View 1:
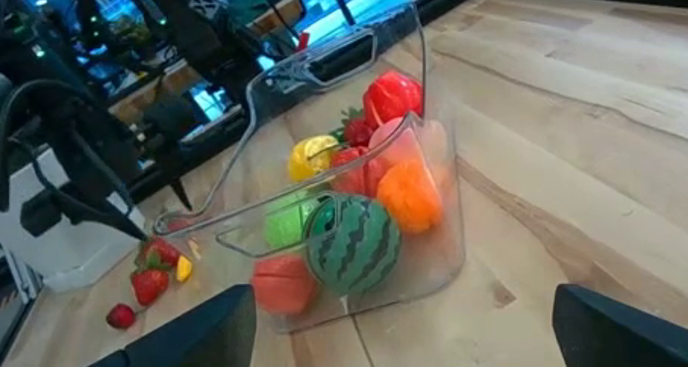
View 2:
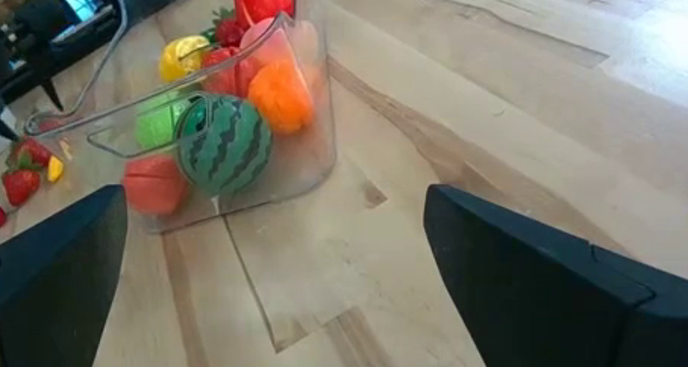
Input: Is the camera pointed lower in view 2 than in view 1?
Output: Yes.
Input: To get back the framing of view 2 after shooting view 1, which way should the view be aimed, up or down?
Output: Down.
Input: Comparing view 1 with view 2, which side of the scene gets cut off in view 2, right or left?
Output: Left.
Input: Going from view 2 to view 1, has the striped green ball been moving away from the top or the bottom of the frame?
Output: The top.
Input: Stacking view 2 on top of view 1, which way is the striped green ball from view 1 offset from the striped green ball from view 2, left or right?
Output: Right.
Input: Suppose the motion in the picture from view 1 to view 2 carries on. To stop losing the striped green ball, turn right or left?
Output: Left.
